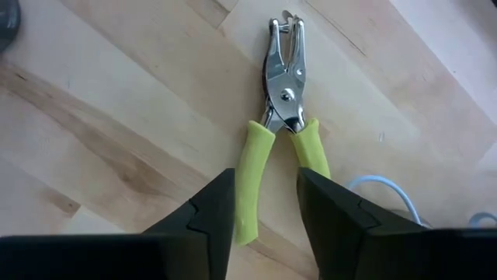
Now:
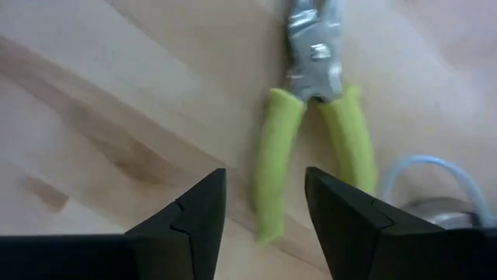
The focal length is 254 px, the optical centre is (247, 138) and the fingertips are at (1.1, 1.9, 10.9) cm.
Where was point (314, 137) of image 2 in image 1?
[281, 161]
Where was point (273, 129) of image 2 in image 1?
[251, 152]
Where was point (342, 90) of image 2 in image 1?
[305, 123]
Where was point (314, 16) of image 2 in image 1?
[285, 66]
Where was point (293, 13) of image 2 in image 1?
[269, 62]
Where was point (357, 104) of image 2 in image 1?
[317, 134]
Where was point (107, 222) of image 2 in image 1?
[113, 226]
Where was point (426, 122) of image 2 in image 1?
[375, 148]
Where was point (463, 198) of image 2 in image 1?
[407, 212]
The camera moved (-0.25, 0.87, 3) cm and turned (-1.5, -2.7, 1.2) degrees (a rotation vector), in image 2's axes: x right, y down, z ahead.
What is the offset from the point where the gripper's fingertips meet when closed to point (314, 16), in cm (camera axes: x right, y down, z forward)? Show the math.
Match in image 1: (285, 66)
Lens distortion: small
Without the rotation = (285, 66) rotated by (1.5, 2.7, -1.2) degrees = (296, 57)
Disparity in y = 57 - 16 = 41 px
Pixels from centre = 57 - 138 = -81 px
Depth = (focal length × move down - pixels from centre × move ahead) / disparity = (254 × 0.87 - (-81) × 3) / 41 = (220.98 - (-243)) / 41 = 463.98 / 41 = 11.3 cm
Right of the camera = (x - centre x) × depth / focal length = (314 - 247) × 11.3 / 254 = 3.0 cm
Down from the camera = (y - centre y) × depth / focal length = (16 - 138) × 11.3 / 254 = -5.4 cm
Offset = (right, down, depth) - fingertips = (3.0, -5.4, 11.3) - (1.1, 1.9, 10.9) = (1.9, -7.3, 0.4) cm
Between the fingers? no
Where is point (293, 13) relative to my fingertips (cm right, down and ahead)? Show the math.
Match in image 1: (269, 62)
Lens distortion: small
Without the rotation = (269, 62) rotated by (1.5, 2.7, -1.2) degrees = (280, 54)
Disparity in y = 54 - 13 = 41 px
Pixels from centre = 54 - 138 = -84 px
Depth = (focal length × move down - pixels from centre × move ahead) / disparity = (254 × 0.87 - (-84) × 3) / 41 = (220.98 - (-252)) / 41 = 472.98 / 41 = 11.5 cm
Right of the camera = (x - centre x) × depth / focal length = (293 - 247) × 11.5 / 254 = 2.1 cm
Down from the camera = (y - centre y) × depth / focal length = (13 - 138) × 11.5 / 254 = -5.7 cm
Offset = (right, down, depth) - fingertips = (2.1, -5.7, 11.5) - (1.1, 1.9, 10.9) = (1.0, -7.6, 0.6) cm
Between the fingers? no
